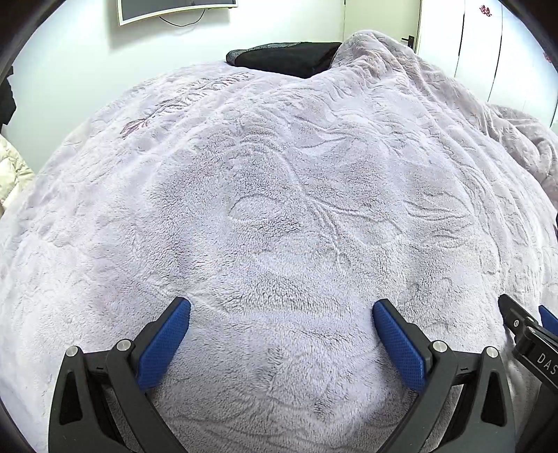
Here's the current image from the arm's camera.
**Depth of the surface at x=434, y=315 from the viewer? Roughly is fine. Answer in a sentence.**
In camera coordinates, the surface at x=434, y=315 has a depth of 7 centimeters.

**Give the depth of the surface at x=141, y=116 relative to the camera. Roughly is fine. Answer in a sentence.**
The range from the camera to the surface at x=141, y=116 is 17 centimeters.

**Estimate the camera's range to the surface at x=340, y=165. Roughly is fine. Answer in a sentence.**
The distance from the camera to the surface at x=340, y=165 is 11 centimeters.

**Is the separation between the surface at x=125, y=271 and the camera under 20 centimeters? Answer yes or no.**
Yes

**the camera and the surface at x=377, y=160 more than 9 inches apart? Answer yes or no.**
No

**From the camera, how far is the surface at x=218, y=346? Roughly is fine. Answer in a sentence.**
The range from the camera to the surface at x=218, y=346 is 7 centimeters.

